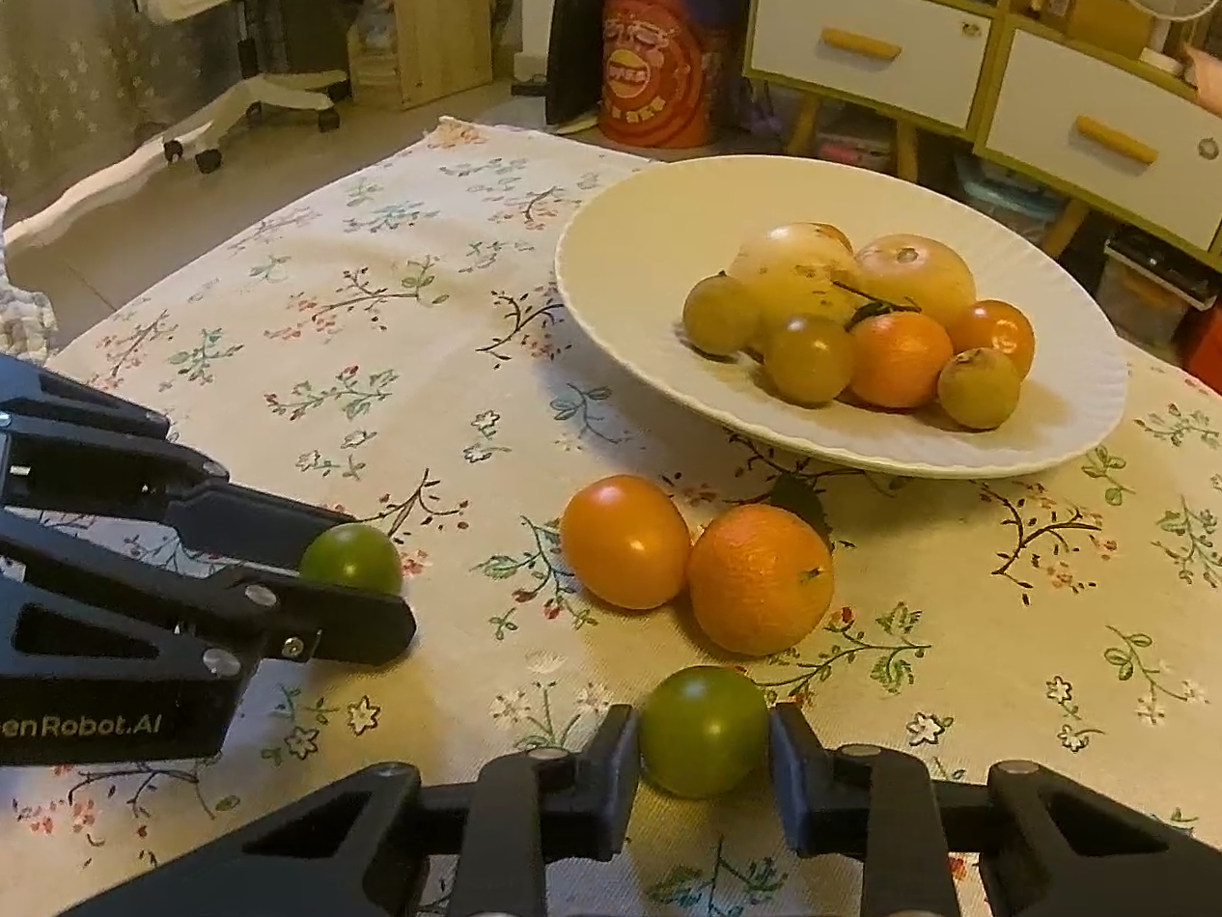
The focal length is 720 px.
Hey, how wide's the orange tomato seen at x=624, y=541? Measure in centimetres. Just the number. 3.1
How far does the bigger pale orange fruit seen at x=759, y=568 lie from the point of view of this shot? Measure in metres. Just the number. 0.166
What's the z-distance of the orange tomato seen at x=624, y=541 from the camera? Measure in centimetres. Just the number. 17.7
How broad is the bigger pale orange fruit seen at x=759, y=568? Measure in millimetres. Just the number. 35
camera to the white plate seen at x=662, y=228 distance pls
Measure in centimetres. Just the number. 26.7
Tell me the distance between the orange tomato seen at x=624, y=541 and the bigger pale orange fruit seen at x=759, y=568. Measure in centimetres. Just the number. 3.4
